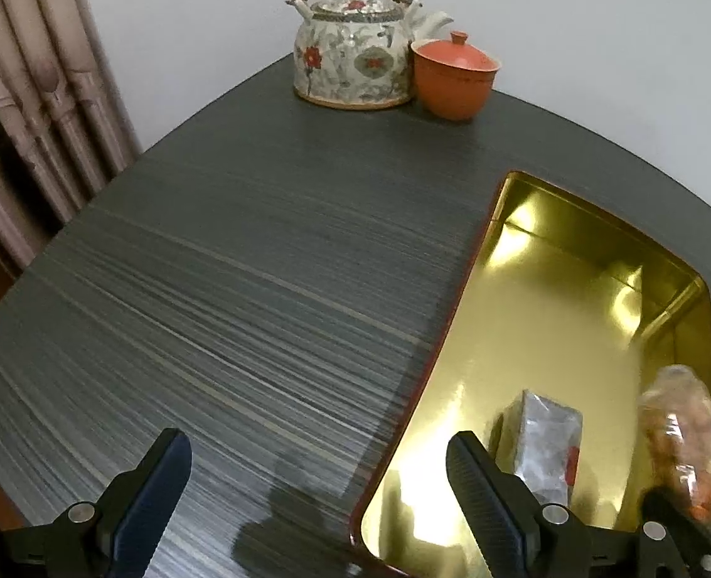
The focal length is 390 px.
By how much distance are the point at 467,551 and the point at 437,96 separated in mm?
358

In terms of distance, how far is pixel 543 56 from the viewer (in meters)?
0.358

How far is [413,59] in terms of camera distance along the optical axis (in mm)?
336

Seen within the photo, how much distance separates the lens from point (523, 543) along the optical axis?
61 mm

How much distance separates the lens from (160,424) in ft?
0.556

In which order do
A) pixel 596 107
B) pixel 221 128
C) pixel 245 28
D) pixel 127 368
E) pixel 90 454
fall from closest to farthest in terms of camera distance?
1. pixel 90 454
2. pixel 127 368
3. pixel 221 128
4. pixel 596 107
5. pixel 245 28

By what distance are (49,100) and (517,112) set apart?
835 millimetres

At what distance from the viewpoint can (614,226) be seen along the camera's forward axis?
21.6 centimetres

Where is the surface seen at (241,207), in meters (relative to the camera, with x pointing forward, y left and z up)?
(0.266, 0.080, 0.060)

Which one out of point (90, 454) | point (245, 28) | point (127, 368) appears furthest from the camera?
point (245, 28)

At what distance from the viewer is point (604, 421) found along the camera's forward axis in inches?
7.13

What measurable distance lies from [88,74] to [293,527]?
89.7cm

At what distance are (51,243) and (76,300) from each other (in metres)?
0.083

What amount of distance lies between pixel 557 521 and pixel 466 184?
0.877 feet

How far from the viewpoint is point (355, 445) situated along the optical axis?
172 millimetres

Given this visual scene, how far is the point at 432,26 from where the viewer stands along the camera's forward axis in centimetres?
34.2

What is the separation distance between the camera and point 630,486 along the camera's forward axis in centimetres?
15.7

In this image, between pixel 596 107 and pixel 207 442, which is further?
pixel 596 107

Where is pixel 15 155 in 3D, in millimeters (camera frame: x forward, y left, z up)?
(516, 664, 298)

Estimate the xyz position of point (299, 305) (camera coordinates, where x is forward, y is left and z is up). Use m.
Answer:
(0.217, 0.032, -0.009)

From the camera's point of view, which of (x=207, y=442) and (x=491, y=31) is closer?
(x=207, y=442)
